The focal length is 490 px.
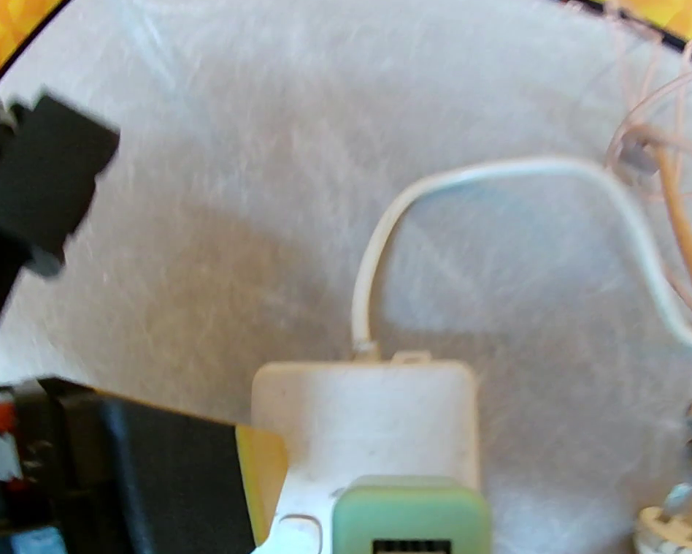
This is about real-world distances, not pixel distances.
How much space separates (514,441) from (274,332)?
0.109 metres

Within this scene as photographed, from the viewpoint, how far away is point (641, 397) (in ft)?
0.564

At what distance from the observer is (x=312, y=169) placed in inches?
9.25

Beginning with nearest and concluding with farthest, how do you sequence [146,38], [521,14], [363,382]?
[363,382] → [521,14] → [146,38]

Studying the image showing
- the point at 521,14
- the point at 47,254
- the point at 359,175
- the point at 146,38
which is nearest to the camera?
the point at 47,254

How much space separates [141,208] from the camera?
245 mm

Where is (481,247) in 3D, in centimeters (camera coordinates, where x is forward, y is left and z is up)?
(20.7, -5.8, 1.3)

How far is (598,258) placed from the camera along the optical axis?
198 millimetres

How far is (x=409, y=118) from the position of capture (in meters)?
0.239

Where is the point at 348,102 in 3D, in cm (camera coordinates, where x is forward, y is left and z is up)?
(24.8, 0.0, 9.3)

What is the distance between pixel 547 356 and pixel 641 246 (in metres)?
0.069

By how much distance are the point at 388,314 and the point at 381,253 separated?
0.091ft

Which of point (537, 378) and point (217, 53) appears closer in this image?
point (537, 378)

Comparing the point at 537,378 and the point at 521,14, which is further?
the point at 521,14

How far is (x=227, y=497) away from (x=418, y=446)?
2.62 inches

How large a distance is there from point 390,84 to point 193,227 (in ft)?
0.418

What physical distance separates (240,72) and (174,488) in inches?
9.55

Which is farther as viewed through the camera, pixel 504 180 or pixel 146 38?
pixel 146 38

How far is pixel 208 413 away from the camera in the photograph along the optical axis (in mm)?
198

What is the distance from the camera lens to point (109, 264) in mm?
235

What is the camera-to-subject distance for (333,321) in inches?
8.04

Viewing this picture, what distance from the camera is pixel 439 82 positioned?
0.246 m

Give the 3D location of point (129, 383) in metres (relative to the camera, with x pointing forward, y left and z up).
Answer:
(0.209, 0.102, -0.047)
